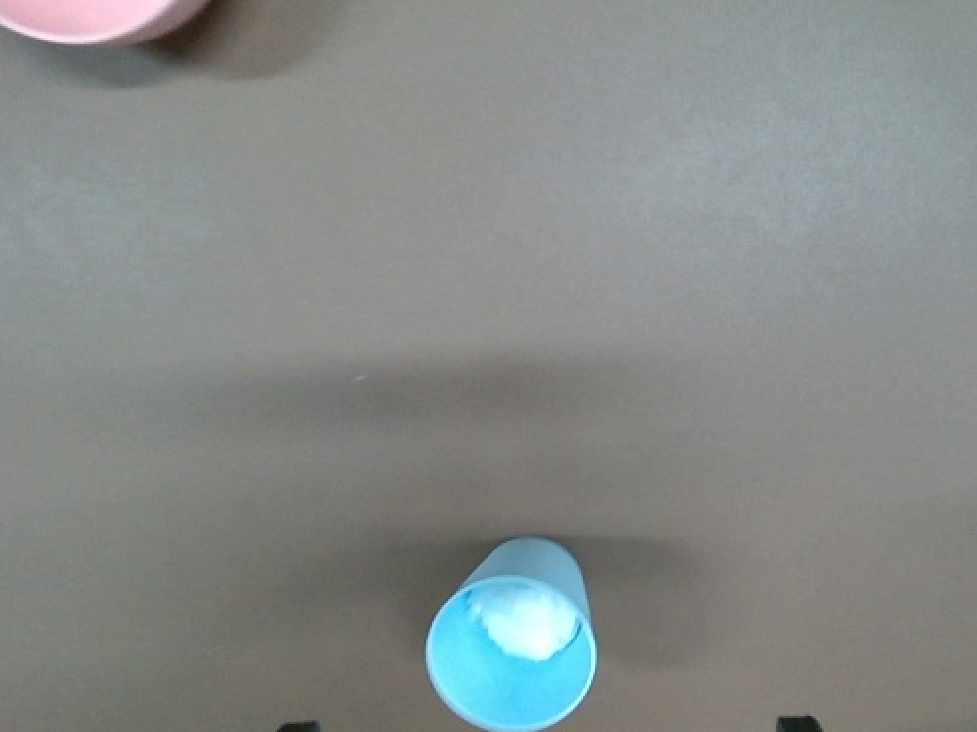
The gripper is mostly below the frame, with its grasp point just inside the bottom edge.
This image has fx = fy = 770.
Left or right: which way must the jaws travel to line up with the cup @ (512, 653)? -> Should be left.
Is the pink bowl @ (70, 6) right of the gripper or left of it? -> Left for the pink bowl @ (70, 6).
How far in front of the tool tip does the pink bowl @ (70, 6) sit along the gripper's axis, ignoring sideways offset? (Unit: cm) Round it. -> 21 cm.
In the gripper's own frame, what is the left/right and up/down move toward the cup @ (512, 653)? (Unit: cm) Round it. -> You'd move 3 cm left and 8 cm down.
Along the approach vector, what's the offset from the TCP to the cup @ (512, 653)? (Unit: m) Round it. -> Approximately 0.23 m.
